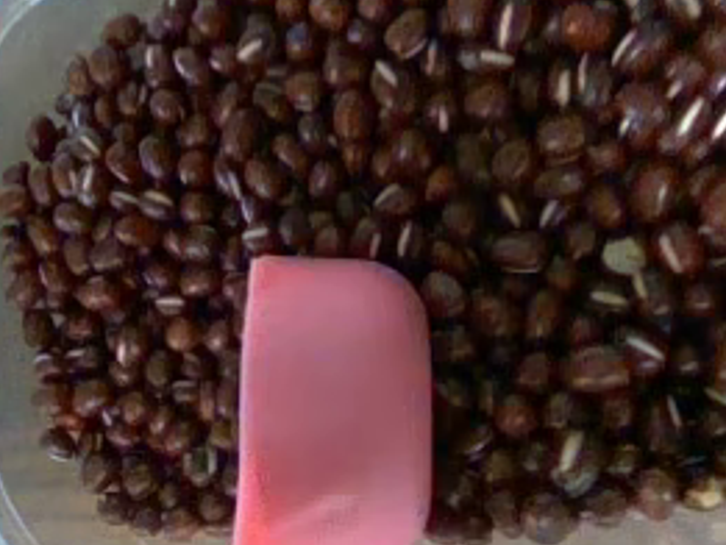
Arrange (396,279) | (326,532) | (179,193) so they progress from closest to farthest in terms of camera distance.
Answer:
(326,532)
(396,279)
(179,193)

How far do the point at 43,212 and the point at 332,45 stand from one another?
2.48 inches

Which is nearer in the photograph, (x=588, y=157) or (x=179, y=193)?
(x=588, y=157)

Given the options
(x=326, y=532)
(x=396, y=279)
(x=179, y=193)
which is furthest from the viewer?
(x=179, y=193)

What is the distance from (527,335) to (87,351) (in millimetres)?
78

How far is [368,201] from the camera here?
0.451 feet

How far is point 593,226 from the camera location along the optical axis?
123 mm

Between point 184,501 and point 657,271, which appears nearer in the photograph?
point 657,271

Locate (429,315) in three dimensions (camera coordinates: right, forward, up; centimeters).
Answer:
(0.9, 12.8, -0.6)

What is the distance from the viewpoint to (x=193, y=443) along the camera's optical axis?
0.144m

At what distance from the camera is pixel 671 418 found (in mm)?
119

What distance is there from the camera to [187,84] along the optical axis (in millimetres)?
150

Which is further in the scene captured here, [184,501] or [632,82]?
[184,501]

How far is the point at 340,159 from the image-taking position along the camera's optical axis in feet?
0.458

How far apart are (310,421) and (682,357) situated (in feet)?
0.159

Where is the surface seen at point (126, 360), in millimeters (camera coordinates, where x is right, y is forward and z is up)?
(-41, 152, -15)

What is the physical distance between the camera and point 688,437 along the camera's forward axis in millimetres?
120

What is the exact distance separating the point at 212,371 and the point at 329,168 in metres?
0.037

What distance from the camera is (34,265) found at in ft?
0.530

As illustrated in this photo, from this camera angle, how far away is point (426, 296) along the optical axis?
12.9 cm

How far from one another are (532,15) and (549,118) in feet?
0.044

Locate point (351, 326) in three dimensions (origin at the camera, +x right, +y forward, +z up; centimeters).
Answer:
(-0.2, 11.6, -0.7)

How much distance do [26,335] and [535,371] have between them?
9.3 centimetres
